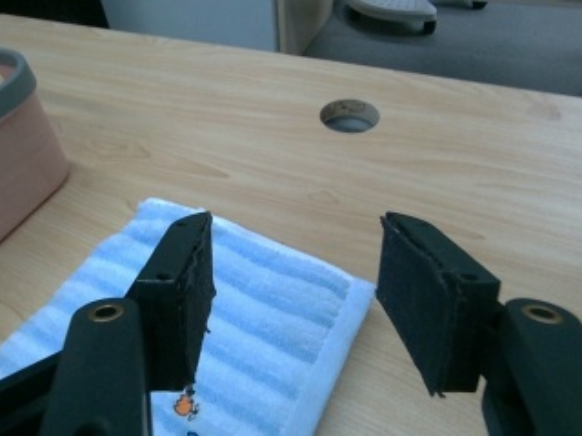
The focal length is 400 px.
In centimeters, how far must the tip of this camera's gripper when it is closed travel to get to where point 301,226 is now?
14.6

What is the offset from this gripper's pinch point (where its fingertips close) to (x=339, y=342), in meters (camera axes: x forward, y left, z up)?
(0.073, -0.021, -0.052)

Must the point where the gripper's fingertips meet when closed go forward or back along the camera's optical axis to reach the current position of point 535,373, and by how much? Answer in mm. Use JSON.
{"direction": "back", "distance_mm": 56}

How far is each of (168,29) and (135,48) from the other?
1.218 metres

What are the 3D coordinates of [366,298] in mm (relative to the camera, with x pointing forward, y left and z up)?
(200, -37, -40)

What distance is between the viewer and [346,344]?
0.186 meters

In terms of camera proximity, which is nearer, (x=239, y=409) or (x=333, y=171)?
(x=239, y=409)

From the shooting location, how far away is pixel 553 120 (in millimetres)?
324

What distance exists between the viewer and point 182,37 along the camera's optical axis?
4.907 ft

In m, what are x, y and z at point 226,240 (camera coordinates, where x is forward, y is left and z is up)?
(0.226, 0.037, -0.013)

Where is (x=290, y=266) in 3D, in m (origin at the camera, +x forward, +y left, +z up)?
(0.214, 0.001, -0.026)

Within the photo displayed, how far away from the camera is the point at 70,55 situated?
1.430 feet

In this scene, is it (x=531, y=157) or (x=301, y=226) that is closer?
(x=301, y=226)

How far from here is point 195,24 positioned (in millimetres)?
1441

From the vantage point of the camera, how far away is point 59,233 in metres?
0.259

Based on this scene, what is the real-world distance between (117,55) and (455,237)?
396mm

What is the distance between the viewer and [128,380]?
0.166 feet

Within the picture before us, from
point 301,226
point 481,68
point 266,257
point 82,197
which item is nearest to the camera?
point 266,257

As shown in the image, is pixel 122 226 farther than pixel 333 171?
No

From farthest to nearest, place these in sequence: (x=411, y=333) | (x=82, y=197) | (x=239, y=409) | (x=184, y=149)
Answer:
(x=184, y=149)
(x=82, y=197)
(x=239, y=409)
(x=411, y=333)

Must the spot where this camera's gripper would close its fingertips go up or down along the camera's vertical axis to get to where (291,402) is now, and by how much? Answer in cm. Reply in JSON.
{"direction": "down", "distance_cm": 7.4}

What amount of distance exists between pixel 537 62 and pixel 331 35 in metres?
0.775

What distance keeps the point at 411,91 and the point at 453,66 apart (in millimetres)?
1307

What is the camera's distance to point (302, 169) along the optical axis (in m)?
0.294

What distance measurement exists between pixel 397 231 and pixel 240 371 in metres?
0.126

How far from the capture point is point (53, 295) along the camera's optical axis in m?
0.211

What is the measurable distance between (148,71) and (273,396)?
0.353m
